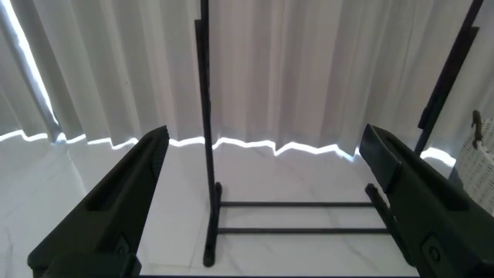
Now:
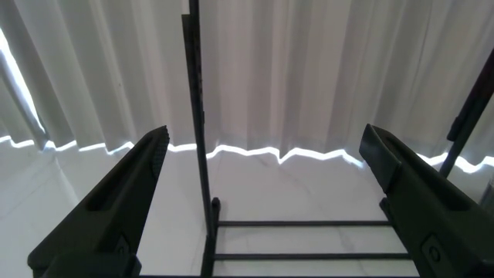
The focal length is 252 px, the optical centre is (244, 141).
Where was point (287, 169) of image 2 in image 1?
[283, 159]
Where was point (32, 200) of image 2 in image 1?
[49, 185]
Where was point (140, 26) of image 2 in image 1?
[150, 28]
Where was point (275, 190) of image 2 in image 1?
[271, 177]
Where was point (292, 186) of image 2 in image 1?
[287, 174]
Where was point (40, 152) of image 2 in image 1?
[53, 144]
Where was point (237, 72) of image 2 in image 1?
[237, 70]
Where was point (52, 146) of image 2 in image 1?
[64, 138]
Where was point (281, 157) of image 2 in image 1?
[277, 149]
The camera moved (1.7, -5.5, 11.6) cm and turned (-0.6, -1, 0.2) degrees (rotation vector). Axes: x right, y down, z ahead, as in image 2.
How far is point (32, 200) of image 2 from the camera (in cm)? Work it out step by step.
In image 1: (49, 185)
Lens distortion: small
Corrected for the turn = (49, 185) rotated by (0.6, 1, -0.2) degrees = (56, 182)
Parallax in x = 56 - 32 = 24 px
Pixels from centre = 56 - 244 = -188 px
Depth = (focal length * move right - pixels from centre * move ahead) / parallax = (252 * 1.7 - (-188) * 11.6) / 24 = (428.4 - (-2180.8)) / 24 = 2609.2 / 24 = 108.7 cm
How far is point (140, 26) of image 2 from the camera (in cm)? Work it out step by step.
In image 1: (150, 28)
Lens distortion: small
Corrected for the turn = (150, 28) rotated by (0.6, 1, -0.2) degrees = (154, 26)
Parallax in x = 154 - 140 = 14 px
Pixels from centre = 154 - 244 = -90 px
Depth = (focal length * move right - pixels from centre * move ahead) / parallax = (252 * 1.7 - (-90) * 11.6) / 14 = (428.4 - (-1044)) / 14 = 1472.4 / 14 = 105.2 cm
